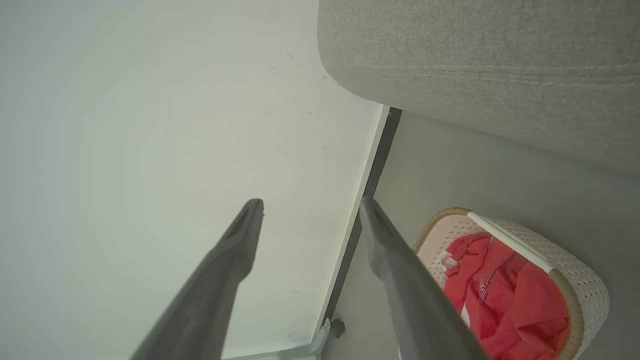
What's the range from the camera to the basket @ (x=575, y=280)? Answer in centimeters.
24.2 cm
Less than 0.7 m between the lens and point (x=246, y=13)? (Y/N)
Y
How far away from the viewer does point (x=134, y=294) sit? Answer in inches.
29.5 in
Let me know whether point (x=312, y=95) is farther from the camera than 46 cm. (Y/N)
Y
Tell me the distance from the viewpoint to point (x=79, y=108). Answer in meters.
0.481 m
